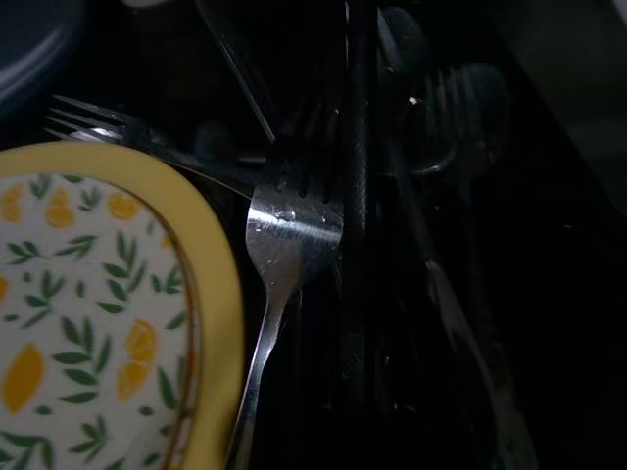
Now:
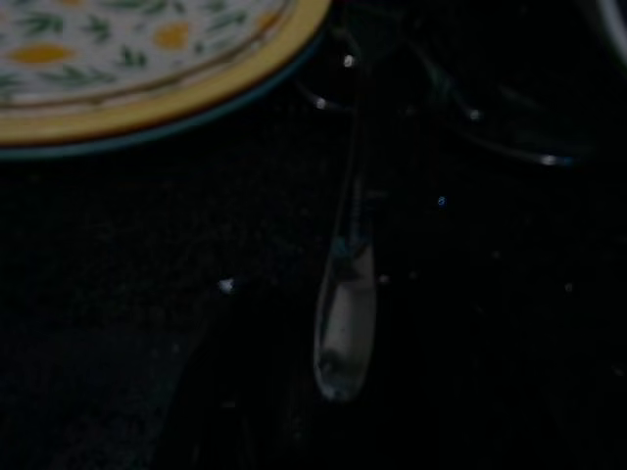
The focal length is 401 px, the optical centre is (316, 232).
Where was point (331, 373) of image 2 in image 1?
moved
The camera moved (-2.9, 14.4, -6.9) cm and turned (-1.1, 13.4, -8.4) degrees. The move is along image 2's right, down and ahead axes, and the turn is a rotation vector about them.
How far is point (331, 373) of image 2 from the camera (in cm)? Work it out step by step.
Match in image 1: it moved, so can't triangulate
Depth by eye ≈ 8.7 cm
